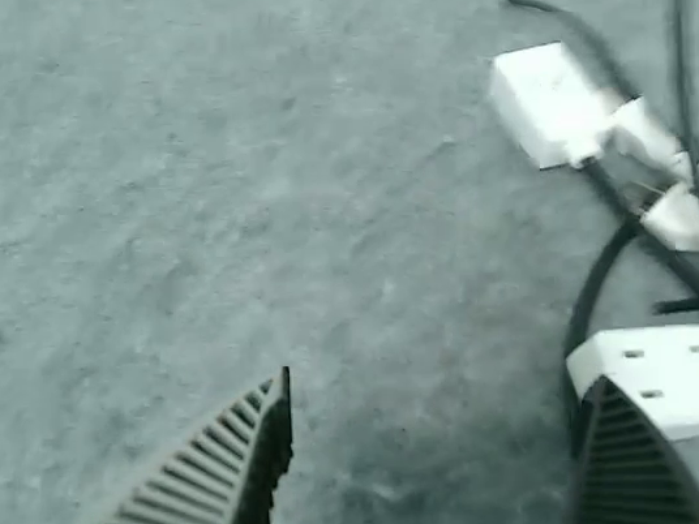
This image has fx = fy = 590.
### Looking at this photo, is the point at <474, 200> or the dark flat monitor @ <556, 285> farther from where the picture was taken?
No dark flat monitor in view, so I can't say.

### What's the distance to the point at <206, 111> from the camera position?
0.236 meters.

